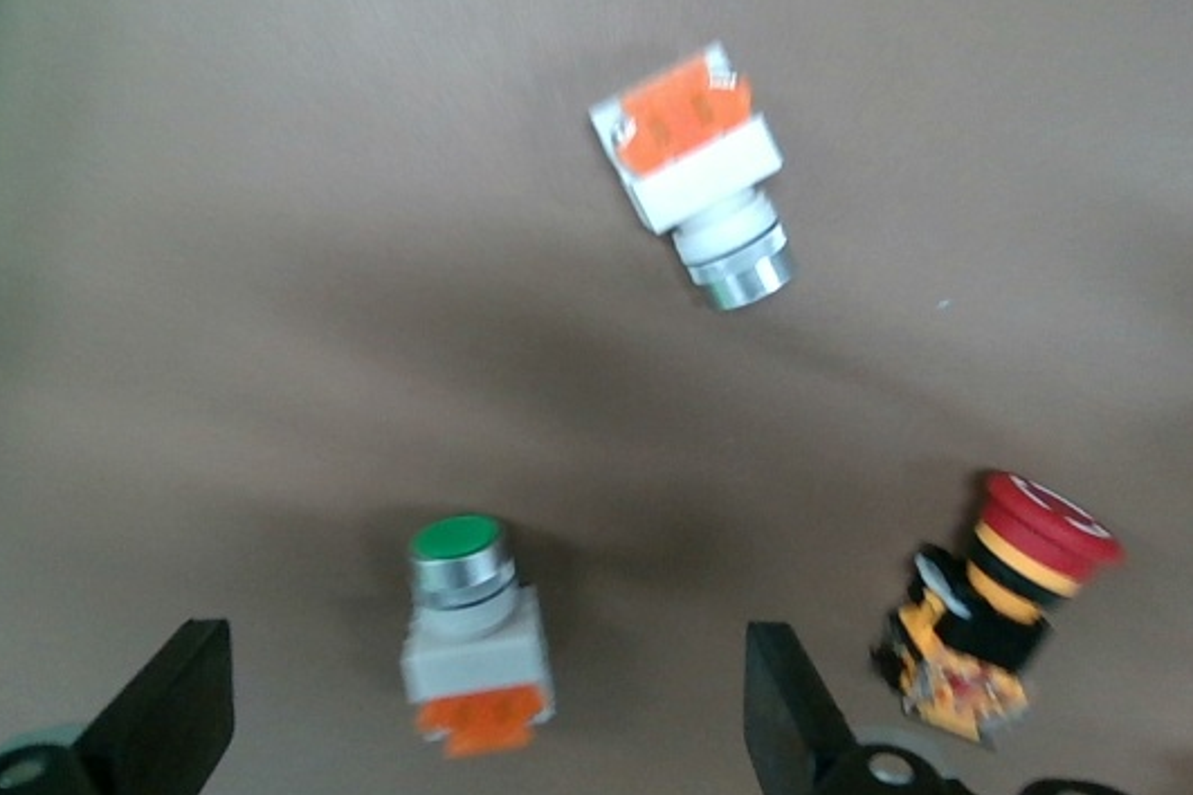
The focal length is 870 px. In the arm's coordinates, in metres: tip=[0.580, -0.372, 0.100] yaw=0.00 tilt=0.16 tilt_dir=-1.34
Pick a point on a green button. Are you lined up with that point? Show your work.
Green button: pixel (461, 535)
Spot straight below the gripper: (499, 443)
Offset right in the picture ≈ -0.011 m
Offset up in the picture ≈ -0.023 m
Picture right, in the arm's axes = (cos(yaw), sin(yaw)) = (cos(0.00), sin(0.00)) = (1.000, 0.000)
Picture up, in the arm's axes = (-sin(yaw), cos(yaw)) = (0.000, 1.000)
Move = offset right · picture right + offset up · picture up = -0.011 · (1.000, 0.000) + (-0.023) · (0.000, 1.000) = (-0.011, -0.023) m
Goal = tip + move = (0.580, -0.372) + (-0.011, -0.023) = (0.569, -0.395) m
Length of the move = √((-0.011)² + (-0.023)²) = 0.025 m
Lined up (within 0.02 m)? 0.025 ≥ 0.02, so no
